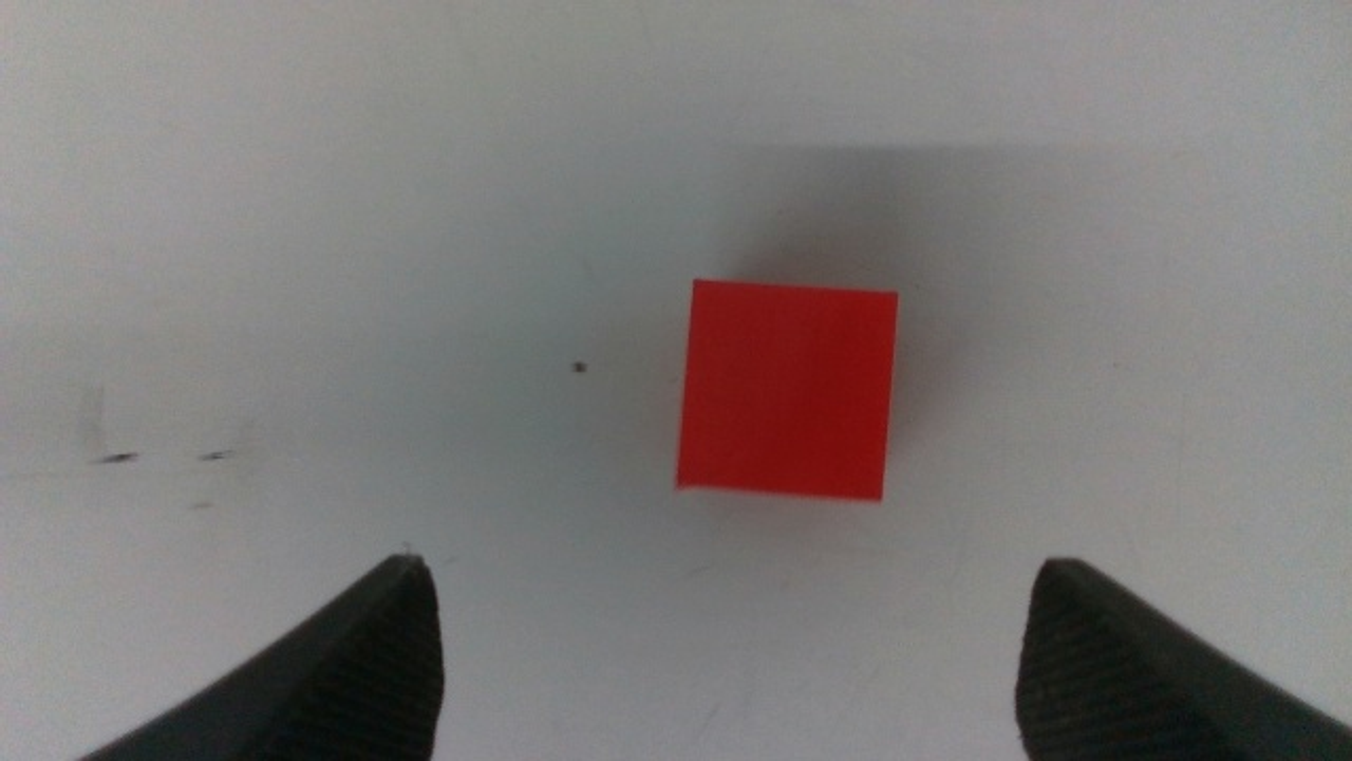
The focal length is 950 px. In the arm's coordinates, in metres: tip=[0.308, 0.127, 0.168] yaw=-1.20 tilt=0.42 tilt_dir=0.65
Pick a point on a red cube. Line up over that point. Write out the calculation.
Red cube: at (786, 404)
Spot straight below the gripper: (767, 514)
Gap right in the picture ≈ 0.006 m
Gap up in the picture ≈ 0.031 m
Picture right, in the arm's axes = (cos(yaw), sin(yaw)) = (cos(-1.20), sin(-1.20)) = (0.362, -0.932)
Picture up, in the arm's axes = (-sin(yaw), cos(yaw)) = (0.932, 0.362)
Move = gap right × picture right + gap up × picture up = 0.006 × (0.362, -0.932) + 0.031 × (0.932, 0.362) = (0.031, 0.006) m
Goal = tip + move = (0.308, 0.127) + (0.031, 0.006) = (0.339, 0.133) m
Length of the move = √(0.031² + 0.006²) = 0.032 m
Lined up before moving (within 0.02 m)? 0.032 ≥ 0.02, so no
